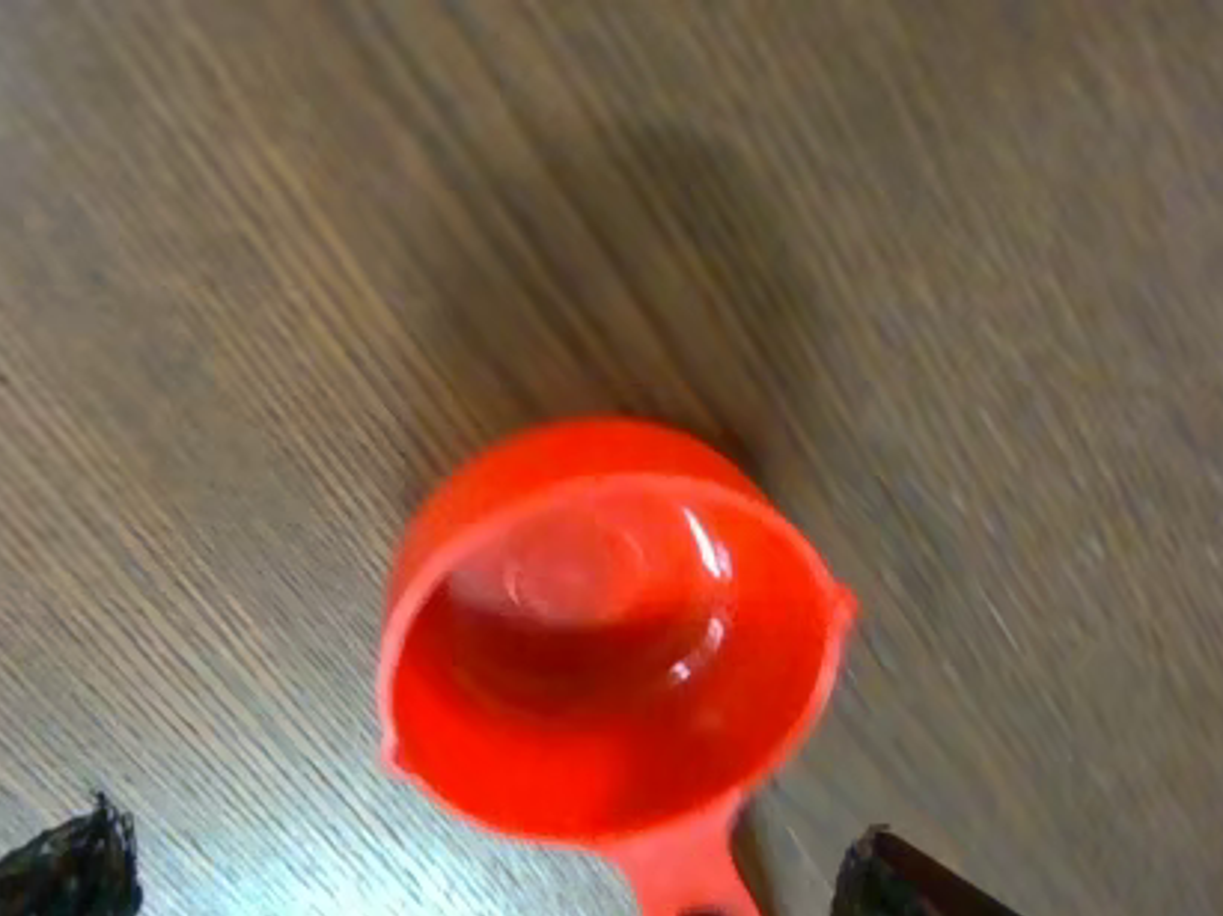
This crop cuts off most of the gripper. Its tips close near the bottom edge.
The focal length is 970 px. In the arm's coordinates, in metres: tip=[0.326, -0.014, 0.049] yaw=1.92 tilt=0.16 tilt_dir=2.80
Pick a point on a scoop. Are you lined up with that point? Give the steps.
Scoop: at (614, 626)
Where the gripper would land: (460, 645)
Offset right in the picture: about 0.024 m
Offset up in the picture: about 0.001 m
Picture right, in the arm's axes = (cos(yaw), sin(yaw)) = (cos(1.92), sin(1.92)) = (-0.342, 0.940)
Picture up, in the arm's axes = (-sin(yaw), cos(yaw)) = (-0.940, -0.342)
Move = offset right * picture right + offset up * picture up = 0.024 * (-0.342, 0.940) + 0.001 * (-0.940, -0.342) = (-0.009, 0.022) m
New position = tip + move = (0.326, -0.014) + (-0.009, 0.022) = (0.317, 0.008) m
Distance to move = sqrt((-0.009)^2 + 0.022^2) = 0.024 m
Lined up (within 0.02 m)? 0.024 >= 0.02, so no
